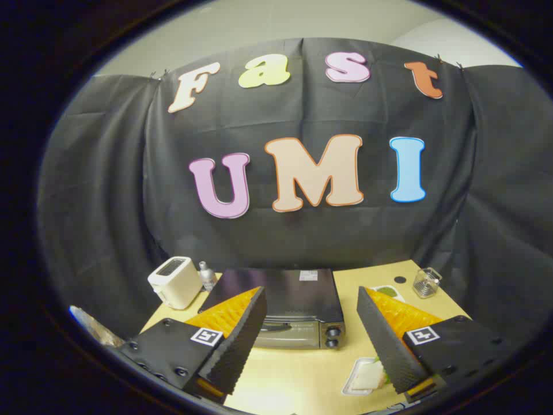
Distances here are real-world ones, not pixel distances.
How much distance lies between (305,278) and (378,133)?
2.134ft

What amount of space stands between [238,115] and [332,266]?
2.764ft

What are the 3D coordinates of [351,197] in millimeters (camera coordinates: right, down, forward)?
(288, -45, 693)

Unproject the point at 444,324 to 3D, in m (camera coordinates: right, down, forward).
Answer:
(0.076, 0.066, 0.044)

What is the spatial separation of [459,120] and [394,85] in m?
0.401

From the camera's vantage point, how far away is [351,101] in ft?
1.917

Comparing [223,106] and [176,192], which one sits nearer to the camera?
[223,106]

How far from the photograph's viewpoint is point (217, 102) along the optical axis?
2.220 ft

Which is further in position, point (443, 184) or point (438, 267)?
point (438, 267)

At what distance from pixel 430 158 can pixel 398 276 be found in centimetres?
61.4

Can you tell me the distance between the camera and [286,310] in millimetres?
355

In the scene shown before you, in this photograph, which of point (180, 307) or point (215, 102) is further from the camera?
point (215, 102)

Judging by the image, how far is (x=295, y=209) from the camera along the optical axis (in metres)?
0.738

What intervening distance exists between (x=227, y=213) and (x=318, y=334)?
0.631m

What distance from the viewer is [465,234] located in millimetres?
600

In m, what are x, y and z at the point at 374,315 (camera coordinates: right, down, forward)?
(0.056, 0.076, 0.085)

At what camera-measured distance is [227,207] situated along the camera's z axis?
2.592 ft

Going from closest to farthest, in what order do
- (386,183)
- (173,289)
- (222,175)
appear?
(173,289), (386,183), (222,175)

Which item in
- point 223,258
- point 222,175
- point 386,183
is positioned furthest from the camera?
point 223,258

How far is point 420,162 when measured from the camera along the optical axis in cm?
59.6

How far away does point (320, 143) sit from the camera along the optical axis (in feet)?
2.137

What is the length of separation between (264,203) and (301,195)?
0.504 feet

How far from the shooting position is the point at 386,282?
1.994 ft
